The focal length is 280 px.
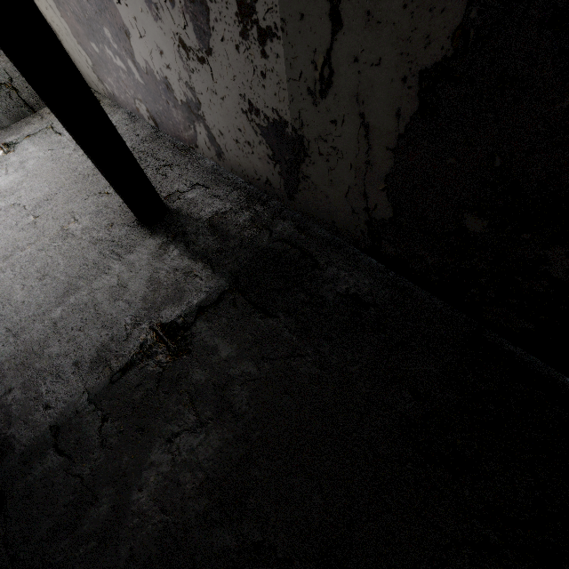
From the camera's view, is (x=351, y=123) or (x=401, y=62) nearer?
(x=401, y=62)

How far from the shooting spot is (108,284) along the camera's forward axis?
4.83 metres

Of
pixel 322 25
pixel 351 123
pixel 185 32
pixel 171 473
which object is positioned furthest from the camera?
pixel 185 32

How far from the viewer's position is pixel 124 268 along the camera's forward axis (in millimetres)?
4977

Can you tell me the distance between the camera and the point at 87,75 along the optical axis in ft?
27.1

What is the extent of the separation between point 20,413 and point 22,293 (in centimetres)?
215

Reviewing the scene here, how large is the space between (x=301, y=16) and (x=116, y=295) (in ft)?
14.6

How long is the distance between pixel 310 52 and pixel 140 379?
440cm

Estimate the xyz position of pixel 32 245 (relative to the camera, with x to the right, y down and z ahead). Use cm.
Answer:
(-491, -75, 555)

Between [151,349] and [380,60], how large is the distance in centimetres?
431

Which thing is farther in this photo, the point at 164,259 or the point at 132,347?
the point at 164,259

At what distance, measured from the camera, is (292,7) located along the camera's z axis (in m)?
2.63

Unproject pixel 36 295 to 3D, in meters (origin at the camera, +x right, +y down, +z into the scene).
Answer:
(-4.29, 0.19, 4.91)

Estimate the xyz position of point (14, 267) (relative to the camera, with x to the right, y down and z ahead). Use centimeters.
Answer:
(-504, -32, 531)

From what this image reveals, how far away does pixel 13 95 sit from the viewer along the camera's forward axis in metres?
7.92

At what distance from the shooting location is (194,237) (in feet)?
16.9

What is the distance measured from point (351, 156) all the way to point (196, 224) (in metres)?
3.15

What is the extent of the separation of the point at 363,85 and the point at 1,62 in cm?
1023

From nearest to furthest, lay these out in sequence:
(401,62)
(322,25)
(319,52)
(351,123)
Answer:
(401,62), (322,25), (319,52), (351,123)

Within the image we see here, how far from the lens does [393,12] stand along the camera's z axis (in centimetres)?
212

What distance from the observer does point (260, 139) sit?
14.4ft

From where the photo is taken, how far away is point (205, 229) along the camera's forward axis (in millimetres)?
5203
